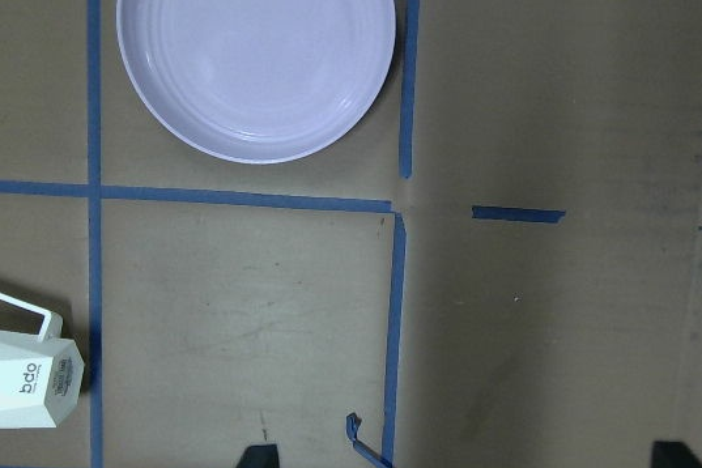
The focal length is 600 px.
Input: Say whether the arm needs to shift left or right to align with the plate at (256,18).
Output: Left.
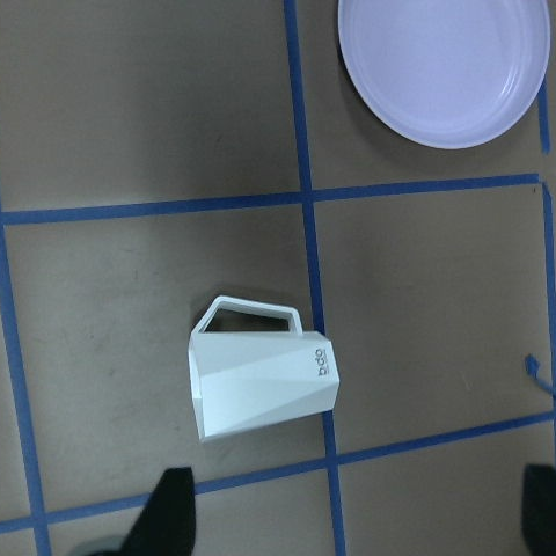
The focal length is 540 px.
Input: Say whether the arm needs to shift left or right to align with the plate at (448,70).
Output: Right.
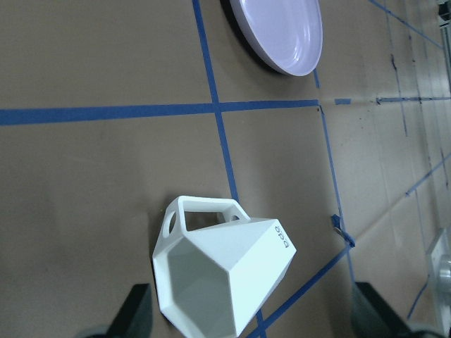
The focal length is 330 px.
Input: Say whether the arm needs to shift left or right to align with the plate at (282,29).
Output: Right.
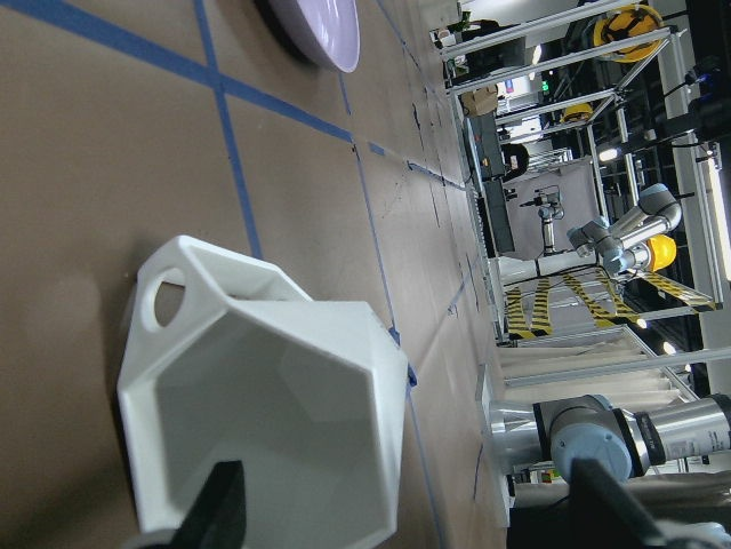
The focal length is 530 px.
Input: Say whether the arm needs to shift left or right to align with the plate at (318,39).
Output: Left.
